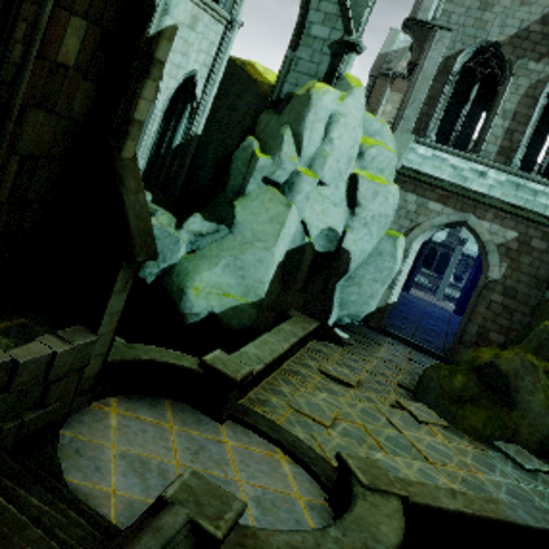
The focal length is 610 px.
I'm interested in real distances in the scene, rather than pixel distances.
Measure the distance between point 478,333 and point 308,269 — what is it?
7.77 m

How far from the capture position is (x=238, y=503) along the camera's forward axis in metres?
8.47

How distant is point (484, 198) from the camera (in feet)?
78.1

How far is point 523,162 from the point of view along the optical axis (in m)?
33.9

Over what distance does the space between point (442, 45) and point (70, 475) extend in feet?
69.7

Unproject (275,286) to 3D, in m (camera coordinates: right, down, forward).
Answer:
(-0.08, 0.29, 19.32)

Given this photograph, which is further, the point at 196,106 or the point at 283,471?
the point at 196,106

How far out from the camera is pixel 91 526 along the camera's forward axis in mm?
7956

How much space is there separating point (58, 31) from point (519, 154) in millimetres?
19938

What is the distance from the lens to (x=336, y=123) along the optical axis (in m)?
19.6

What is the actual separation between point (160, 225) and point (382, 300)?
32.6 feet

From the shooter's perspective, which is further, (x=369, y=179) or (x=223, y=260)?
(x=369, y=179)

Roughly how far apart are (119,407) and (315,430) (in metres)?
4.71

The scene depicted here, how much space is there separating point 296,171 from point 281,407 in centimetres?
769

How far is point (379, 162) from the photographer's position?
70.5 feet

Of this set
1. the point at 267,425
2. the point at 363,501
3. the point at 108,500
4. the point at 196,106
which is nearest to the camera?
the point at 108,500

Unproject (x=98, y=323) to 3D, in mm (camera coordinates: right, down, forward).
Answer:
(-2966, 798, 10155)

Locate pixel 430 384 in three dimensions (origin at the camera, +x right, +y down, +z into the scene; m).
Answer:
(4.27, 2.98, 19.18)

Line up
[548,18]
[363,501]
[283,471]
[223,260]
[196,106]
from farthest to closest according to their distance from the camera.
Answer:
[548,18] → [196,106] → [223,260] → [283,471] → [363,501]

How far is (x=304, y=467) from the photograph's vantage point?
12642 mm

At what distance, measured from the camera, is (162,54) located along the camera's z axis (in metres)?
9.80

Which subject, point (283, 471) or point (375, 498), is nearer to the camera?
point (375, 498)

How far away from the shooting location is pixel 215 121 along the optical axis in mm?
22537
